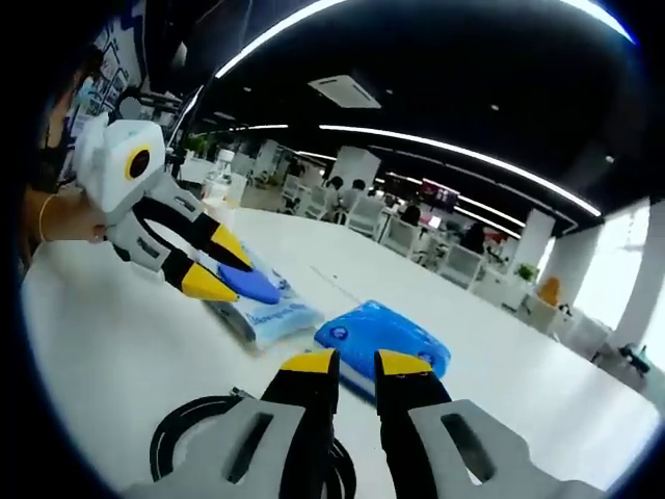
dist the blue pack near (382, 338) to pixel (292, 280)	22.5 cm
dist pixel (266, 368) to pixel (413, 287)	50.4 cm
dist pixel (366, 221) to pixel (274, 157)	314.5 cm
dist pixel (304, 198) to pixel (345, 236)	322.8 cm
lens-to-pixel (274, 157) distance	463.5 cm
